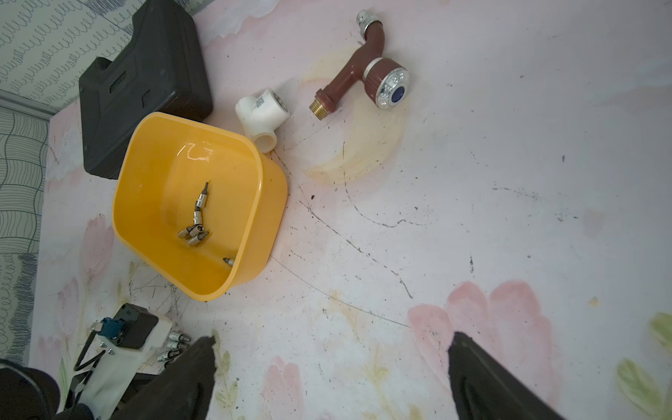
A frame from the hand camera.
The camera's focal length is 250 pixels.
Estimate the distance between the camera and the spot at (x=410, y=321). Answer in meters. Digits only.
0.232
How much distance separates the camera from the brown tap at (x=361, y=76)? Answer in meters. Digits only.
0.253
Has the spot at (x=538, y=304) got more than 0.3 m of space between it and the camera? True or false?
False
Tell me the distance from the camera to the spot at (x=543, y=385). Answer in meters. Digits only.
0.191
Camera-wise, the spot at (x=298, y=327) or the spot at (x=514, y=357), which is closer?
spot at (x=514, y=357)
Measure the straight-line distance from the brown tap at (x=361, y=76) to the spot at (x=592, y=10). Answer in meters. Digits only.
0.188
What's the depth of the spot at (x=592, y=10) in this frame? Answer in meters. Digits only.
0.202
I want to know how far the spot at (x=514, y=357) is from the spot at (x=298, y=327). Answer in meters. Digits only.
0.196
